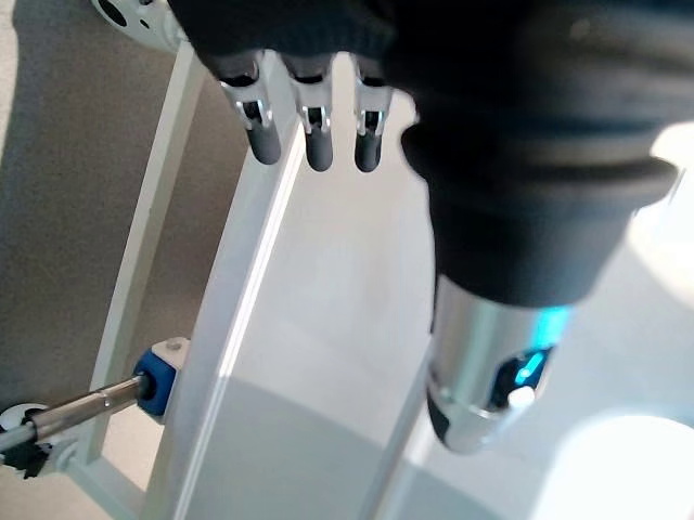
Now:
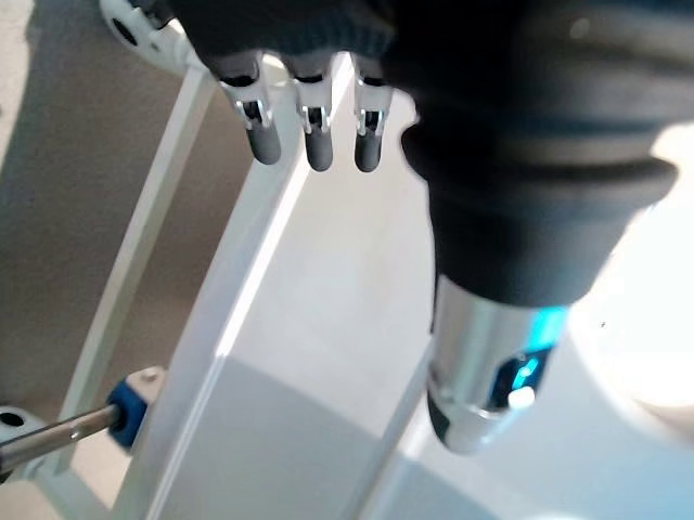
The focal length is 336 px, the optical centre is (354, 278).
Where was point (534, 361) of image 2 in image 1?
on the gripper
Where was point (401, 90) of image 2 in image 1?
on the gripper
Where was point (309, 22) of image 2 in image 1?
on the gripper
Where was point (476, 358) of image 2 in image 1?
on the gripper
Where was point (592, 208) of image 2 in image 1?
on the gripper
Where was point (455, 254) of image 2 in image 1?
on the gripper
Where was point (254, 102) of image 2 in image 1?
on the gripper
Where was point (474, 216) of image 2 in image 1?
on the gripper
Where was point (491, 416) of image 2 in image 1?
on the gripper
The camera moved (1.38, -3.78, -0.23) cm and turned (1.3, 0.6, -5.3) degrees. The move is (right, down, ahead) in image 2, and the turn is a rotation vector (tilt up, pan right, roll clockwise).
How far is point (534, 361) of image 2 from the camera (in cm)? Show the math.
In image 1: it moves with the camera, so can't triangulate
Estimated depth ≈ 7.1 cm
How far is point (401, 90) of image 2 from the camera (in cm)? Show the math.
In image 1: it moves with the camera, so can't triangulate
Estimated depth ≈ 6.3 cm
